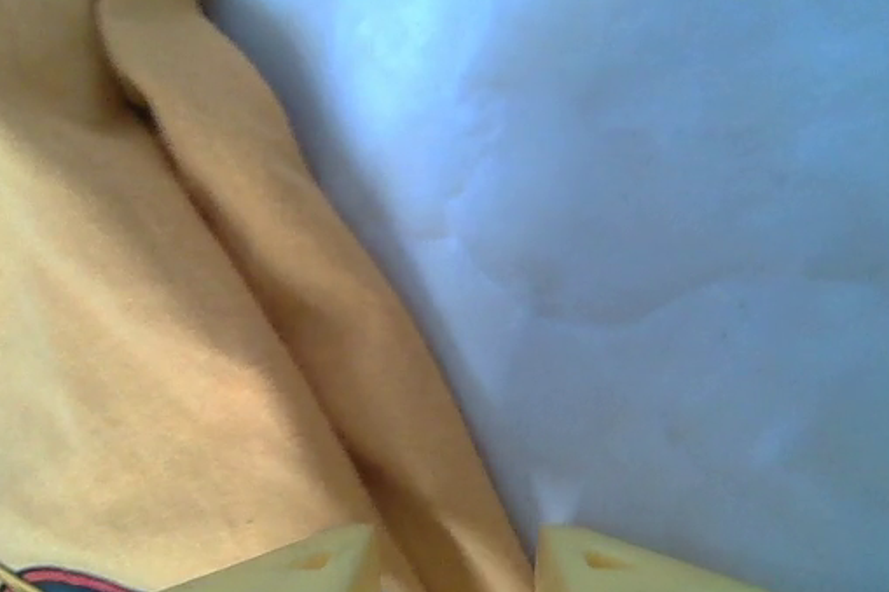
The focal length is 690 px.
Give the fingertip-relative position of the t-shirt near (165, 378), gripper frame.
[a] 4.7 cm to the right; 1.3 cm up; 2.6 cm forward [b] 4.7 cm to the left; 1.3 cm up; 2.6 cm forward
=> b
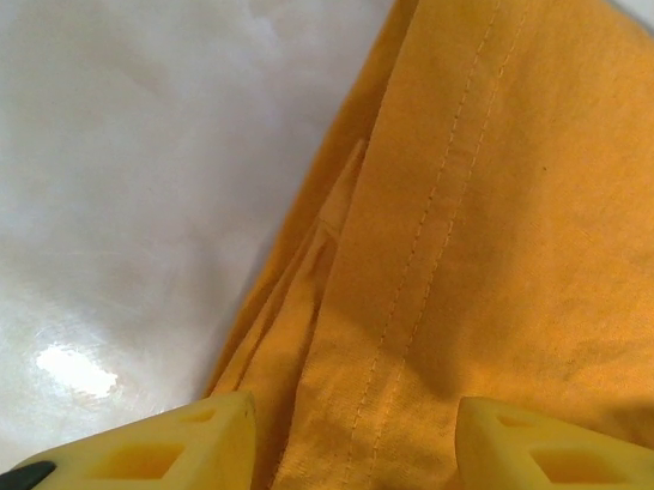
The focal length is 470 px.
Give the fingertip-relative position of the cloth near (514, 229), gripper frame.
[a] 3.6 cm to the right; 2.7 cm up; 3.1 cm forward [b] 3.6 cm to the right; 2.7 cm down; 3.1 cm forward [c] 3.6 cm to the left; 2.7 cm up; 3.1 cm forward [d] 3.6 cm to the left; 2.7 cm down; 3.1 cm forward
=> a
